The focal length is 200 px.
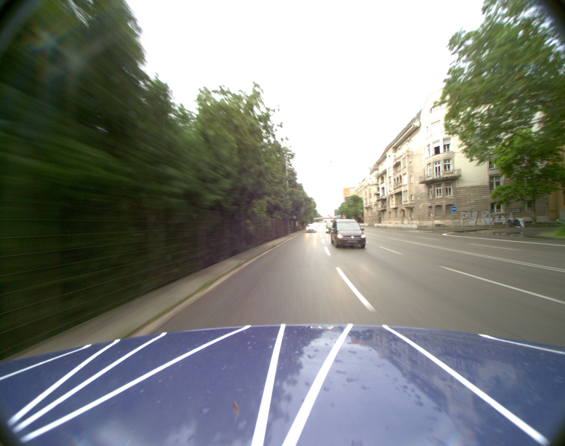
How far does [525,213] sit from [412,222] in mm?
14264

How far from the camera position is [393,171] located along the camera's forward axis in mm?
45809

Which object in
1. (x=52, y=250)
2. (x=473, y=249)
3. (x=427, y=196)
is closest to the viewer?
(x=52, y=250)

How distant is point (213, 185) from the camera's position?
6631 mm

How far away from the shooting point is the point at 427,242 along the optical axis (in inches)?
599

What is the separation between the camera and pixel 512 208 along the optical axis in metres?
28.5

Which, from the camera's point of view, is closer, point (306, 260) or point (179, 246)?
point (179, 246)

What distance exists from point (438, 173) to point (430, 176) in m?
2.04

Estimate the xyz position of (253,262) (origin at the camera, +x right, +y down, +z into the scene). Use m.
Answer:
(-1.25, 1.56, 8.22)

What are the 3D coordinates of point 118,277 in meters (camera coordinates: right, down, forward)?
(-3.91, 1.25, 4.69)

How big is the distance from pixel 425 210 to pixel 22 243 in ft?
141

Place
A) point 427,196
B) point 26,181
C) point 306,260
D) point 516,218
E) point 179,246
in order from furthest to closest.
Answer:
point 427,196, point 516,218, point 306,260, point 179,246, point 26,181

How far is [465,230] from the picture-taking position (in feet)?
80.6

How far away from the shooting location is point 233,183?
7.48 m

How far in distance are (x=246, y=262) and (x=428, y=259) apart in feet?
25.6

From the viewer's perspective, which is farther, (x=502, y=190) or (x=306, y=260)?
(x=502, y=190)

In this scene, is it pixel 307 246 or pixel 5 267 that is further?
pixel 307 246

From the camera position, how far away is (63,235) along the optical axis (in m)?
3.05

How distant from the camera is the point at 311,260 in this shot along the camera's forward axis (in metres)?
9.03

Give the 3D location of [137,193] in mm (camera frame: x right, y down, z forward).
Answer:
(-2548, -554, 3469)

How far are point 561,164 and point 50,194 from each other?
1711 inches

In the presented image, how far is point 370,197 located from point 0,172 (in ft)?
244

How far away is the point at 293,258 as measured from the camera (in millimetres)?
9455
